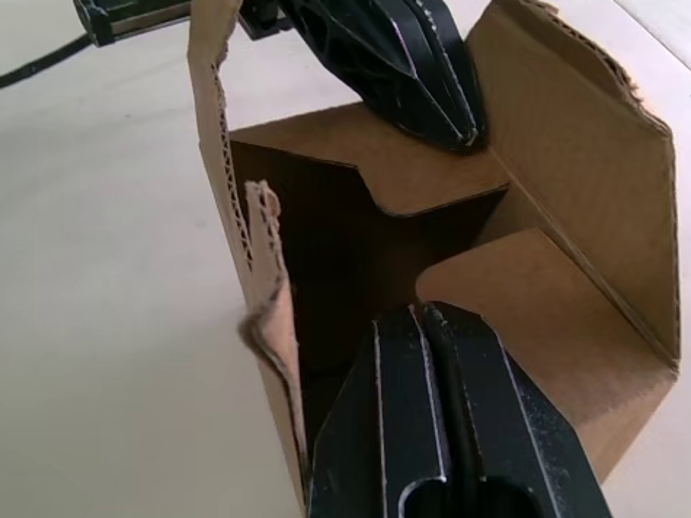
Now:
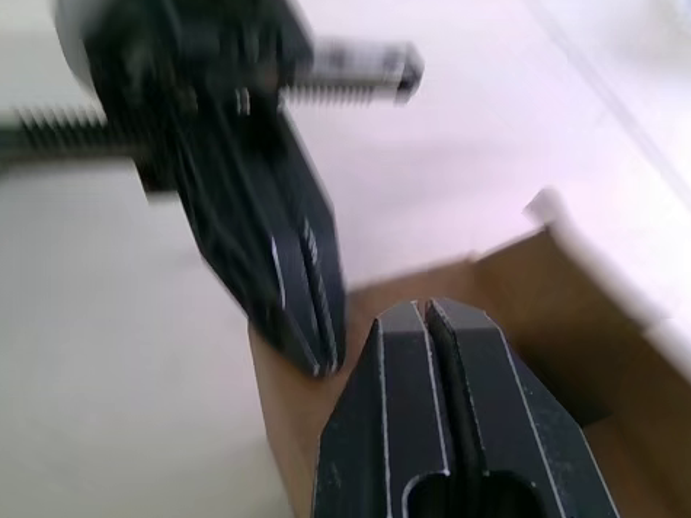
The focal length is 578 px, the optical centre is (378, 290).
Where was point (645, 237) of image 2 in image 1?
hidden
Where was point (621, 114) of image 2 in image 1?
out of view
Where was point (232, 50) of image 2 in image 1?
out of view
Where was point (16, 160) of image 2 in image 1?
moved
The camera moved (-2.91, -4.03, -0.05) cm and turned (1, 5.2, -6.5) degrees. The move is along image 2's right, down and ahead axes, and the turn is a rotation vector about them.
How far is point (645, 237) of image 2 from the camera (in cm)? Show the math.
In image 1: hidden, so can't triangulate
Depth by eye ≈ 25.9 cm
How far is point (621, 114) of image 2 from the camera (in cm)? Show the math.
In image 1: out of view, so can't triangulate
Depth by eye ≈ 32.1 cm
